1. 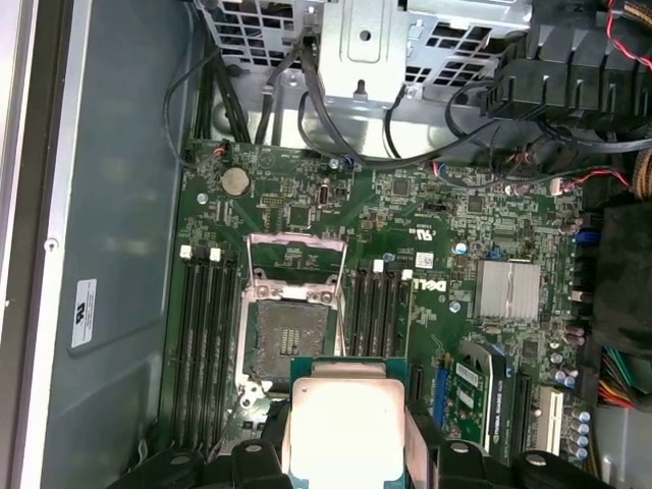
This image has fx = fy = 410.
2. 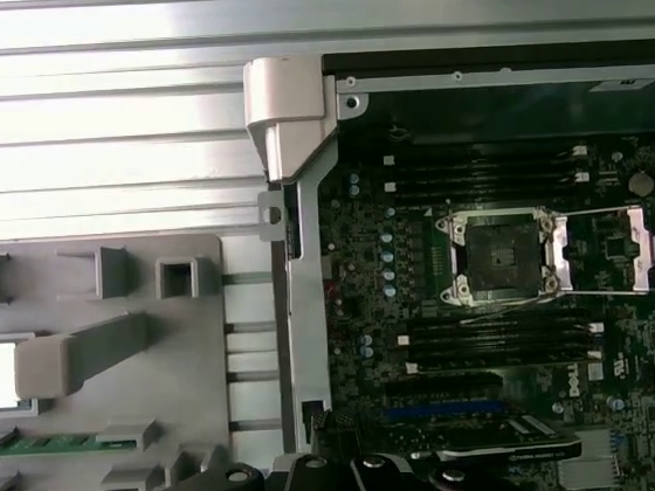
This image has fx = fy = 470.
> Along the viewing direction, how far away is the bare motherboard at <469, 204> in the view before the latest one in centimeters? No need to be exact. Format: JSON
{"result_cm": 31}
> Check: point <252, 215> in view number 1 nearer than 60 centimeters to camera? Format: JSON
{"result": true}
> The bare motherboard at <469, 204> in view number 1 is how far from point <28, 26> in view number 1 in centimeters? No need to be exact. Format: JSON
{"result_cm": 37}
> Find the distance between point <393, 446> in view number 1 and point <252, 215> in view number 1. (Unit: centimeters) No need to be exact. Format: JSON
{"result_cm": 20}
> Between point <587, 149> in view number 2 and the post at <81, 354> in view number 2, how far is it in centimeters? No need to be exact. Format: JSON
{"result_cm": 39}
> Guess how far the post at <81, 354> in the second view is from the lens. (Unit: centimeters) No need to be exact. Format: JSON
{"result_cm": 24}
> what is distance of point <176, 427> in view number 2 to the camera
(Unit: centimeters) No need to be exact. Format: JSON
{"result_cm": 36}
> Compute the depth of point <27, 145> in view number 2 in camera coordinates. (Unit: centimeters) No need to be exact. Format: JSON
{"result_cm": 37}
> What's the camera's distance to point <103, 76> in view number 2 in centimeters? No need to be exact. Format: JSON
{"result_cm": 38}
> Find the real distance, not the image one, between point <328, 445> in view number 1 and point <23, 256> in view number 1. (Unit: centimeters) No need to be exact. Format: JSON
{"result_cm": 13}
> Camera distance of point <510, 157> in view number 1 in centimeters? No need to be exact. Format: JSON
{"result_cm": 30}
